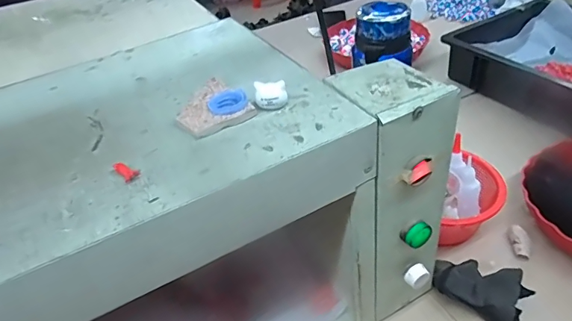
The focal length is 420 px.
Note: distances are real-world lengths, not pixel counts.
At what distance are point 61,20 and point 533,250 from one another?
69.9 centimetres

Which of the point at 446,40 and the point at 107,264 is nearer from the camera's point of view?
the point at 107,264

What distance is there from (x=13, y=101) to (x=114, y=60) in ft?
0.355

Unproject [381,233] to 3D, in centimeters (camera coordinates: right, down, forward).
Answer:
(9.1, 7.0, 40.0)

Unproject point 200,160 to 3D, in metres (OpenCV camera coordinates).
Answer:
(-0.061, 0.000, 0.298)

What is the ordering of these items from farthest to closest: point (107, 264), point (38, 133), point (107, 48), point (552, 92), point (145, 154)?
point (552, 92)
point (107, 48)
point (38, 133)
point (145, 154)
point (107, 264)

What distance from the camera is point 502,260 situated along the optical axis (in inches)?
21.06

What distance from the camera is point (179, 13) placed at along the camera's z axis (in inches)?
21.61

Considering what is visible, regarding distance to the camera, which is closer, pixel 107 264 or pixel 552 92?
pixel 107 264

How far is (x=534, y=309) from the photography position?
48.0 cm

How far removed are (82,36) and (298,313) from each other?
1.416 feet

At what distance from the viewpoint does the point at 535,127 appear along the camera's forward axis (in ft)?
2.423

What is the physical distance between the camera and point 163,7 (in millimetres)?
578

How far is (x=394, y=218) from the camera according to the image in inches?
15.33

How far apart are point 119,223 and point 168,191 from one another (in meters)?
0.036

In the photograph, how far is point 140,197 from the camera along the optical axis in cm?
27.5

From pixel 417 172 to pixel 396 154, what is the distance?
3.3cm

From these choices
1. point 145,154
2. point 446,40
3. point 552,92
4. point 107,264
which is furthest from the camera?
point 446,40

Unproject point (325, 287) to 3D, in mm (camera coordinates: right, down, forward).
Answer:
(46, 148, 488)

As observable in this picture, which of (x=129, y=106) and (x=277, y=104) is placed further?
(x=129, y=106)

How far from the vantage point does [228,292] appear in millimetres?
487

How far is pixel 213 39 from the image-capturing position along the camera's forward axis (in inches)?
18.43

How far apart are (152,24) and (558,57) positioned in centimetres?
82.4
